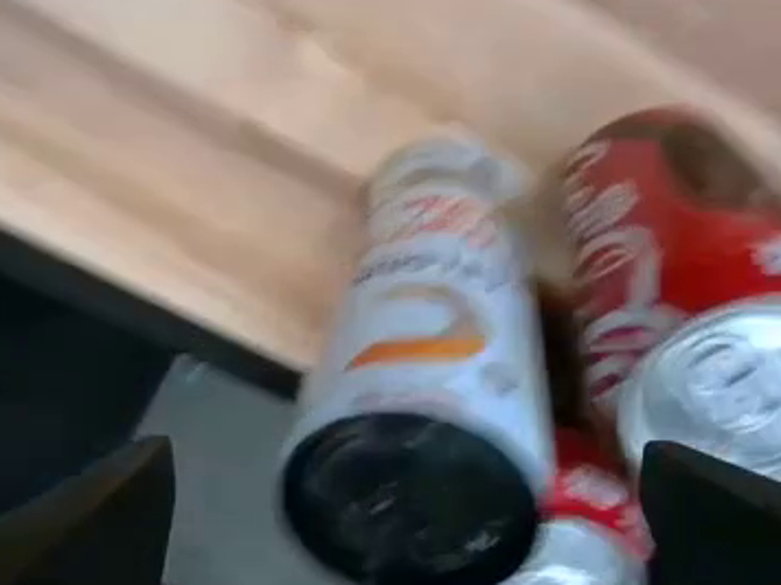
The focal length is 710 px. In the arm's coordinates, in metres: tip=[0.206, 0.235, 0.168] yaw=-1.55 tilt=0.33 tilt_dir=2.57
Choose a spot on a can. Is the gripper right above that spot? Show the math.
Can: at (420, 441)
Where the gripper would land: (485, 102)
Gap right in the image ~ -0.003 m
Gap up in the image ~ -0.018 m
Image right, in the arm's axes = (cos(yaw), sin(yaw)) = (cos(-1.55), sin(-1.55)) = (0.021, -1.000)
Image up, in the arm's axes = (-sin(yaw), cos(yaw)) = (1.000, 0.021)
Move = gap right * image right + gap up * image up = -0.003 * (0.021, -1.000) + (-0.018) * (1.000, 0.021) = (-0.018, 0.003) m
Goal = tip + move = (0.206, 0.235) + (-0.018, 0.003) = (0.188, 0.238) m
Length of the move = sqrt((-0.018)**2 + 0.003**2) = 0.018 m
Lined up (within 0.02 m)? 0.018 < 0.02, so yes
